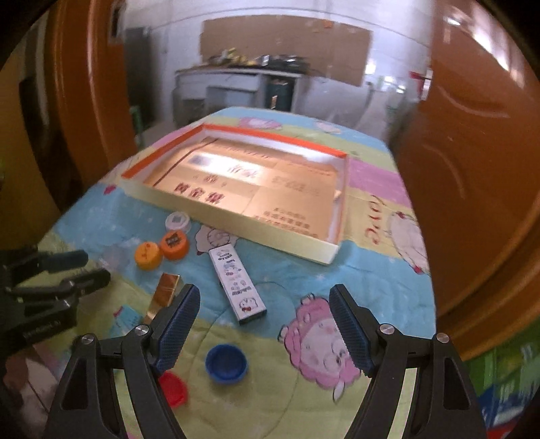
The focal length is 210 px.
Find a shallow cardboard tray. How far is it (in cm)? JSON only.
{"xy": [236, 220], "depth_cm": 20.6}
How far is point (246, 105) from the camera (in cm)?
180.0
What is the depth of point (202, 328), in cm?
15.3
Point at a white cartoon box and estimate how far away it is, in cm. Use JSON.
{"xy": [238, 284], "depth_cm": 17.4}
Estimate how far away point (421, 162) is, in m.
0.652
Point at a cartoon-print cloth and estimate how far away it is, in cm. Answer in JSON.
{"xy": [371, 277], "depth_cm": 19.9}
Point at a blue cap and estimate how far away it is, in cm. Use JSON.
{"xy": [226, 363], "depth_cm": 13.3}
